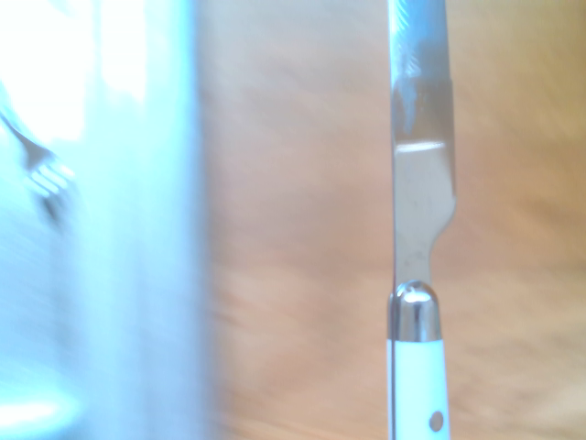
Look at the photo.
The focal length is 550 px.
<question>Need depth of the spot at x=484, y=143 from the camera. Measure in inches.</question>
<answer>Approx. 8 in</answer>
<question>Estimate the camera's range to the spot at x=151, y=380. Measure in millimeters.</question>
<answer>Approx. 197 mm</answer>
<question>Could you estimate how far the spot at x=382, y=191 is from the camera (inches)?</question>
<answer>Approx. 8 in</answer>
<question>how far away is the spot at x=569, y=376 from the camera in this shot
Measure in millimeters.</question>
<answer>Approx. 209 mm</answer>
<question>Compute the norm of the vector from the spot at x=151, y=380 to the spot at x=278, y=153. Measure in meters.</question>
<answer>Approx. 0.09 m</answer>
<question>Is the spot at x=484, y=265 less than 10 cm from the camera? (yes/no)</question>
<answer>No</answer>
